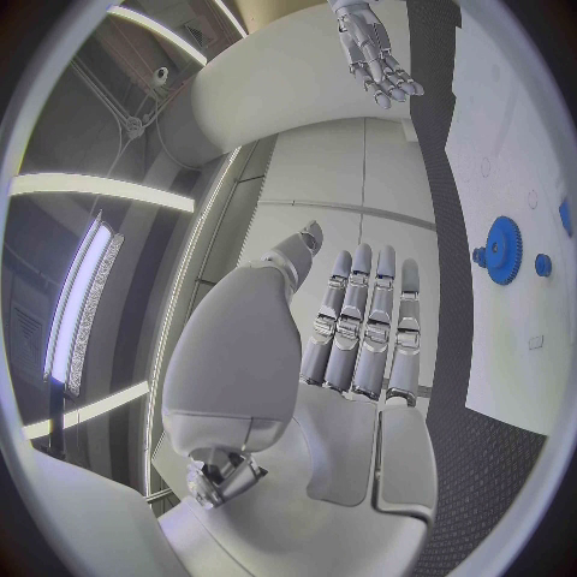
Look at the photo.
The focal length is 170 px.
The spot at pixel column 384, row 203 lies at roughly 92.9 cm from the camera.
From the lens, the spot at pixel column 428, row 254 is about 77.5 cm away.
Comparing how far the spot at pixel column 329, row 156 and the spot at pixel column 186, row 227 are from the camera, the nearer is the spot at pixel column 329, row 156.
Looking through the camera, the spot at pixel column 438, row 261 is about 72.5 cm away.
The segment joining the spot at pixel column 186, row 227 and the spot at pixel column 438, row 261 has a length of 205.1 cm.
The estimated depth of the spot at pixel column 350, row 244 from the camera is 95.2 cm.
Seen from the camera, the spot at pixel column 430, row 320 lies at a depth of 71.6 cm.
